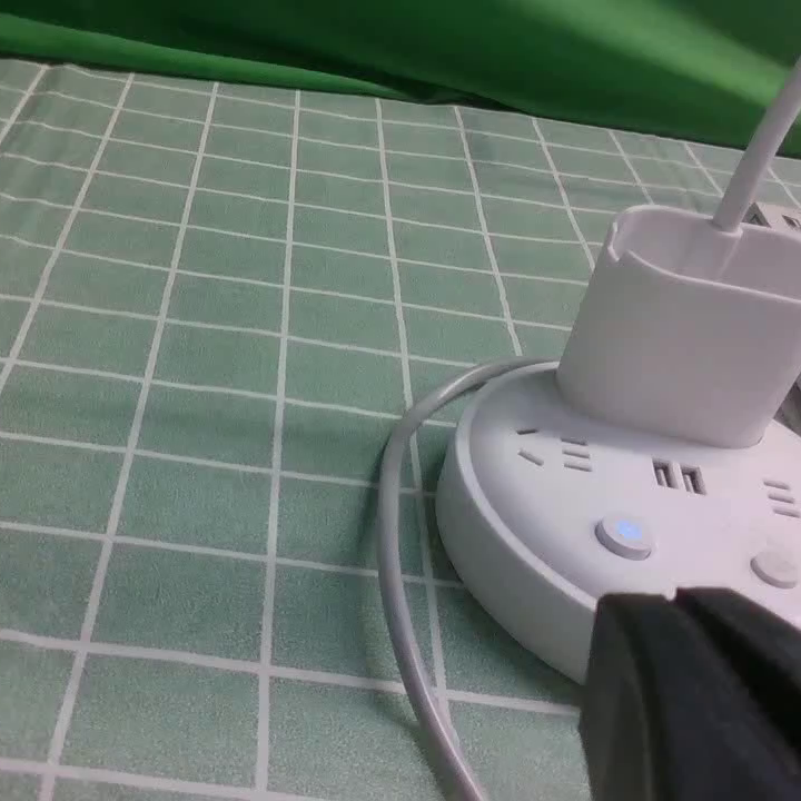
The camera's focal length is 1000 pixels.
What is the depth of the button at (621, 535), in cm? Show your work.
True size ≈ 1.5 cm
Opposite edges: (598, 524), (649, 550)
Size in the image = √((649 − 598)² + (550 − 524)²) = 57 px
Distance from the camera = focal length × true size ÷ size in the image = 1000 × 1.5 ÷ 57 = 26.3 cm
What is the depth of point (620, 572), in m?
0.27
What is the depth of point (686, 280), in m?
0.30
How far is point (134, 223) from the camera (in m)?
0.46
